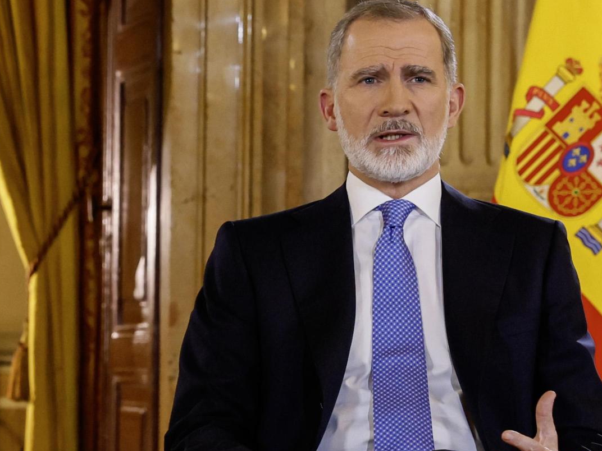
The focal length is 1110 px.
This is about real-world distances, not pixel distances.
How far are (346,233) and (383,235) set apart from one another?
0.23 ft

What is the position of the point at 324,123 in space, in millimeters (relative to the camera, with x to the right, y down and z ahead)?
(82, -359, 3887)

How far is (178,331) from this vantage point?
3996mm

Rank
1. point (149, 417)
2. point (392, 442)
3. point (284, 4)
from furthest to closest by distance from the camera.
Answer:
1. point (149, 417)
2. point (284, 4)
3. point (392, 442)

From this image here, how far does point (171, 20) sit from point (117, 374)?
1660 millimetres

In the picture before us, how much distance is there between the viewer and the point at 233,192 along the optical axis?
3.93 metres

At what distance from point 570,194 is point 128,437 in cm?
245

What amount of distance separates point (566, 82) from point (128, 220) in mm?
2359

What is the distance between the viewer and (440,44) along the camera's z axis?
6.67 ft

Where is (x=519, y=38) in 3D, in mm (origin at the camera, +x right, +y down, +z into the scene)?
(748, -641, 3756)

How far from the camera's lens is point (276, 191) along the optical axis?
3898mm

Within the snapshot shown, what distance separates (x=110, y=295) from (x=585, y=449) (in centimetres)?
361

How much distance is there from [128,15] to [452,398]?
3433mm

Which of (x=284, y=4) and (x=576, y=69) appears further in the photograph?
(x=284, y=4)

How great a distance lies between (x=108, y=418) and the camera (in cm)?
505

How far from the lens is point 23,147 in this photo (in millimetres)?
5271

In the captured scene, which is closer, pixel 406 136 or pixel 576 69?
pixel 406 136

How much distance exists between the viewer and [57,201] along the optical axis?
5.34m

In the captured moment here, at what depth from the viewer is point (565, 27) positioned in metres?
3.28

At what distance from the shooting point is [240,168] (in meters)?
3.91

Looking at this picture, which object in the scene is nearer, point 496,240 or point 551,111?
point 496,240

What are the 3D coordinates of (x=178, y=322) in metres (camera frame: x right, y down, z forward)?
(-0.44, 0.35, 3.99)

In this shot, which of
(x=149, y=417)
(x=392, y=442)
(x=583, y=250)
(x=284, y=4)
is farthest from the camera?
(x=149, y=417)
